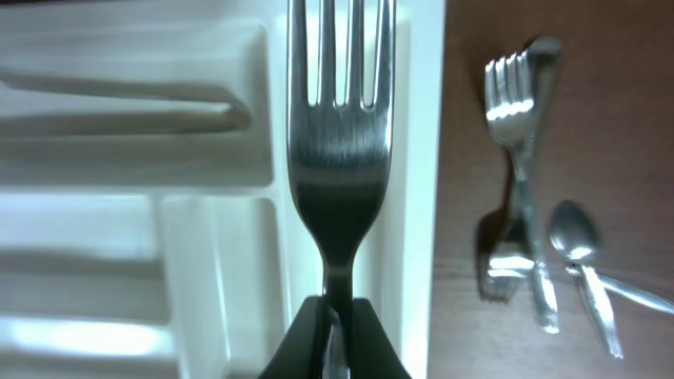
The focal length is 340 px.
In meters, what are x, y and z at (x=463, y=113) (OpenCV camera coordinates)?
(0.089, -0.051, 0.233)

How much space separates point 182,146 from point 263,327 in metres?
0.163

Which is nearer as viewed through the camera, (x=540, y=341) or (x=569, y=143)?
(x=569, y=143)

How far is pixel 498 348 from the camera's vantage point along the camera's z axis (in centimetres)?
27.1

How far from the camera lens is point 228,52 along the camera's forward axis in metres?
0.240

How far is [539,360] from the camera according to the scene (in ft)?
0.884

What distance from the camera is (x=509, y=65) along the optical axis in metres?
0.223

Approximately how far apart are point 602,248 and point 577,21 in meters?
0.157

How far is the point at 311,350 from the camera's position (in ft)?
0.224

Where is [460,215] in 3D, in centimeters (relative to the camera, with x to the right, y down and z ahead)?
(9.3, 2.0, 25.0)

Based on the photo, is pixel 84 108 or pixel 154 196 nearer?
pixel 154 196

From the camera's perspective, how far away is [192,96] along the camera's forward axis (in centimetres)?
25.1

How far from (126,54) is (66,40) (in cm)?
4.6

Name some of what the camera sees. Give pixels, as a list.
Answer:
- steel fork [337,158]

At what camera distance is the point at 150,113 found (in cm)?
25.8

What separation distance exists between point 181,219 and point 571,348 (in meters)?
0.311

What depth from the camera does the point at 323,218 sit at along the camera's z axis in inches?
3.66

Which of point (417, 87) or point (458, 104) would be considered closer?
point (417, 87)
